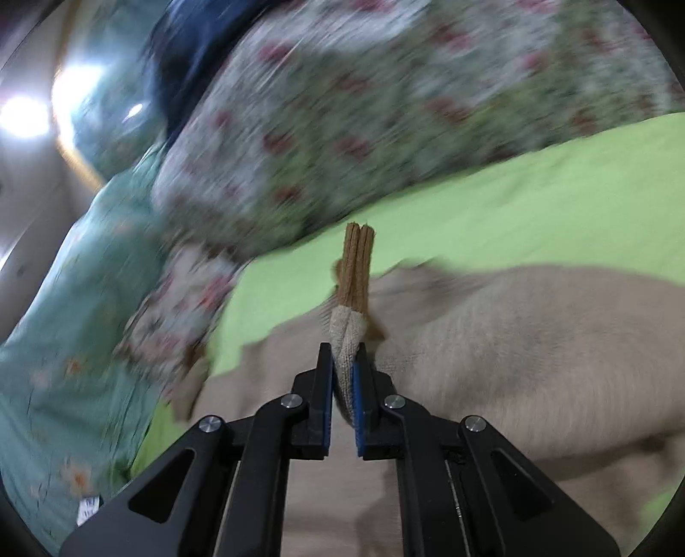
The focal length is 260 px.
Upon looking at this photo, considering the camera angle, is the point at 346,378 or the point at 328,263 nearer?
the point at 346,378

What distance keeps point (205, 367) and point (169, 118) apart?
53.6cm

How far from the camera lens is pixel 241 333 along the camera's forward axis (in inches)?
18.49

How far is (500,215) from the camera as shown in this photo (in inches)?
9.38

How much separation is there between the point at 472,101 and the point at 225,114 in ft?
1.18

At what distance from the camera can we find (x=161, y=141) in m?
0.67

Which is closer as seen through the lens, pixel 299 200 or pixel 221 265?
pixel 299 200

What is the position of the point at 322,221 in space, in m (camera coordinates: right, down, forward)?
(-0.032, -0.111, 0.472)

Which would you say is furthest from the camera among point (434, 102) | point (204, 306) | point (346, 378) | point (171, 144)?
point (204, 306)

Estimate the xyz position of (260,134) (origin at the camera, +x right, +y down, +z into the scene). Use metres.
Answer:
(-0.119, -0.222, 0.338)

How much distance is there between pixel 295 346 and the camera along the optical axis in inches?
12.61

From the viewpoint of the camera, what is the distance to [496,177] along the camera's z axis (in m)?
0.26

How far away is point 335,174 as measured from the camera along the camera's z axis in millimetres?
383

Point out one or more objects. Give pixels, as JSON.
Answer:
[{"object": "teal floral cloth", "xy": [72, 300]}, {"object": "sweater", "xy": [513, 342]}]

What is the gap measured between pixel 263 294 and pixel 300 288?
0.11m

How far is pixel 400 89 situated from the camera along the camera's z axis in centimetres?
24.9

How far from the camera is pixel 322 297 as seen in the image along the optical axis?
364mm

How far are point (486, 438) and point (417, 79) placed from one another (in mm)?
336
